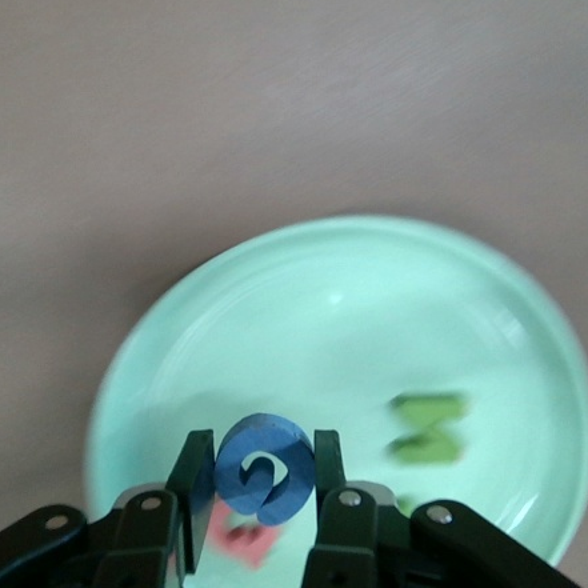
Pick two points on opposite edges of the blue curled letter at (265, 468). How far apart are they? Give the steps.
Actual span ≈ 2.9 cm
Opposite edges: (243, 514), (290, 420)
Span in pixels = sqrt((290 - 243)^2 + (514 - 420)^2) = 105 px
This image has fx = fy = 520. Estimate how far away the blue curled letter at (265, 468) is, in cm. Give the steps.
Distance = focal length * actual span / span in pixels = 520 * 2.9 / 105 = 14.4 cm
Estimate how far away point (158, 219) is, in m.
0.20
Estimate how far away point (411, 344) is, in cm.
21.7
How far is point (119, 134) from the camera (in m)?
0.20
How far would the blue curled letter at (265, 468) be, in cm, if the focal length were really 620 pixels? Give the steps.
Distance = focal length * actual span / span in pixels = 620 * 2.9 / 105 = 17.1 cm
